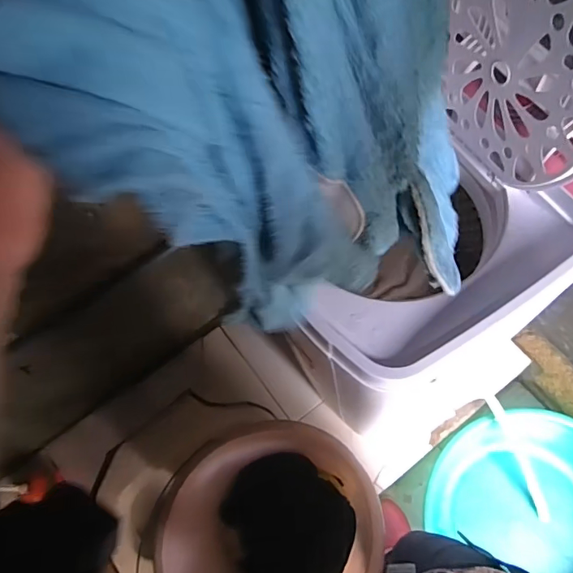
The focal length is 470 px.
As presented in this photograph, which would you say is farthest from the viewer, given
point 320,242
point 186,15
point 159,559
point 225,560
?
point 225,560

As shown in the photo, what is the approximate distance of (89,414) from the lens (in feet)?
3.927

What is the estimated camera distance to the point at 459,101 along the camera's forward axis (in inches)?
22.72

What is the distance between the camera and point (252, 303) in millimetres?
300

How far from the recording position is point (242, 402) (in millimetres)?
1200

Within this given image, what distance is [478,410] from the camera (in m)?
1.105

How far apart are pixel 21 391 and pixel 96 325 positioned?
0.663 ft

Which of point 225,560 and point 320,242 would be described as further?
point 225,560

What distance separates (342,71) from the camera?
7.09 inches

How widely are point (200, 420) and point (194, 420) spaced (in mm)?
16

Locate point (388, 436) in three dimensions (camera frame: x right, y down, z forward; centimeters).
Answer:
(24.9, 36.1, 108.5)

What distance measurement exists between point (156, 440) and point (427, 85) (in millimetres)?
1130

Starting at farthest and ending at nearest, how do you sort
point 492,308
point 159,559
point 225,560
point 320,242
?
point 225,560, point 159,559, point 492,308, point 320,242

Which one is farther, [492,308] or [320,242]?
[492,308]

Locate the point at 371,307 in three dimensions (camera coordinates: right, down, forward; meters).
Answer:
(0.098, 0.025, 0.517)

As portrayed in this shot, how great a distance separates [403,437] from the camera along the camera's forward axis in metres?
1.099

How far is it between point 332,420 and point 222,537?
1.140ft

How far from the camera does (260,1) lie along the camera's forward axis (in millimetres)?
151

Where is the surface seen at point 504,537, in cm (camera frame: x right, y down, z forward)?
(56.9, 65.5, 113.1)

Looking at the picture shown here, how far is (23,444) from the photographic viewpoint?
3.755 ft

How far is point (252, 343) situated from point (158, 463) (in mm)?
371

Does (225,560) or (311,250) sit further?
(225,560)

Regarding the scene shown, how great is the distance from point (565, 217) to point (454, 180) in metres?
0.221
